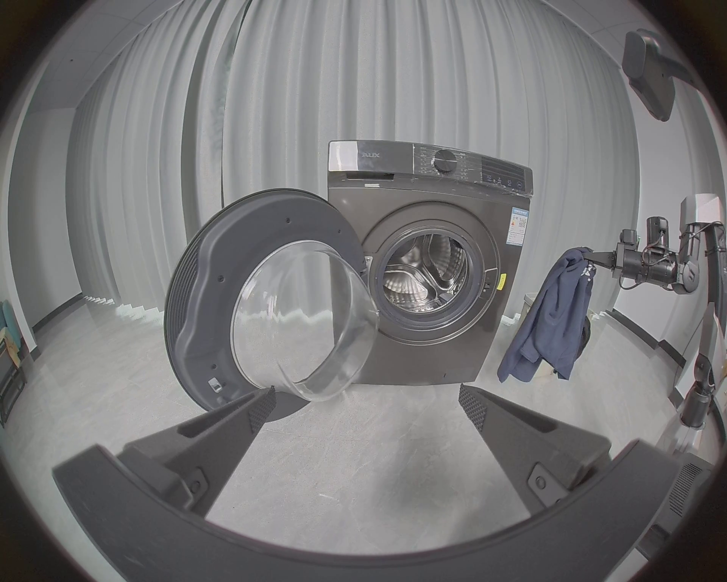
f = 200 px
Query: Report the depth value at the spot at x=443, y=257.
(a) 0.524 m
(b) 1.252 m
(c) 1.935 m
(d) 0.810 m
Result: d
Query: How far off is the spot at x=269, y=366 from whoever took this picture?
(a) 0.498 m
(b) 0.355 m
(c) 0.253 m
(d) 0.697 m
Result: c
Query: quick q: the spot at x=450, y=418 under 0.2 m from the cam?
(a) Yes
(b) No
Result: b
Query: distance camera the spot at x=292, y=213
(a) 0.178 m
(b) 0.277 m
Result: b
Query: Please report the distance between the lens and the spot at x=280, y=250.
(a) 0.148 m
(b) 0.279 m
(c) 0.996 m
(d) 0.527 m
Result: b
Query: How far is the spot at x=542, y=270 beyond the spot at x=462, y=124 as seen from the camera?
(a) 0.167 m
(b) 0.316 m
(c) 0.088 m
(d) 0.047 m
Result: b
